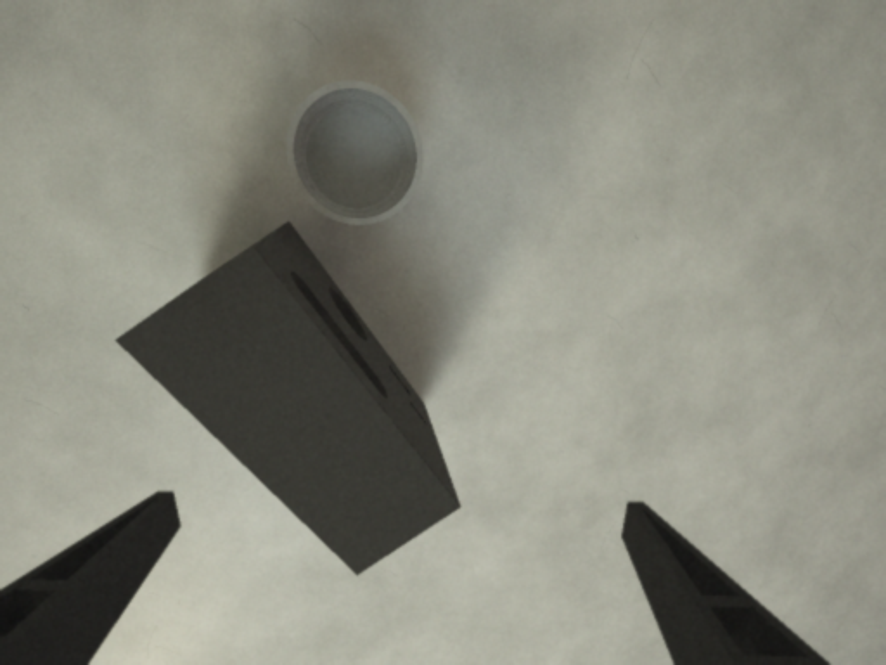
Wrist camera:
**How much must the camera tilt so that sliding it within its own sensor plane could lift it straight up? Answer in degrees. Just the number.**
68

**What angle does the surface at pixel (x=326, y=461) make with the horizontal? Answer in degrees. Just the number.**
0

